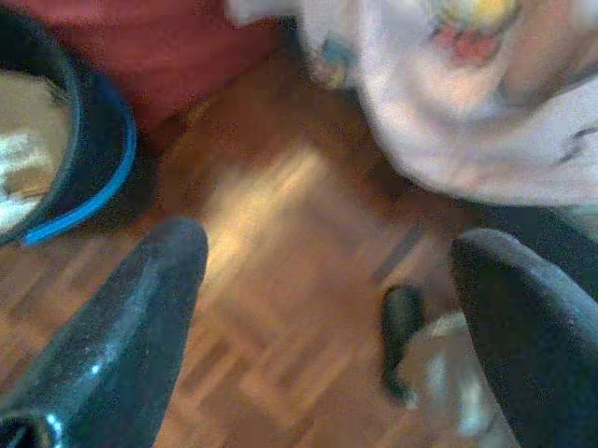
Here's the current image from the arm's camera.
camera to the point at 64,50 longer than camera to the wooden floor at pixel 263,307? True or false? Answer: false
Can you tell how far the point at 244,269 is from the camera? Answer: 0.648 m
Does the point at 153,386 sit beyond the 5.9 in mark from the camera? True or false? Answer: false
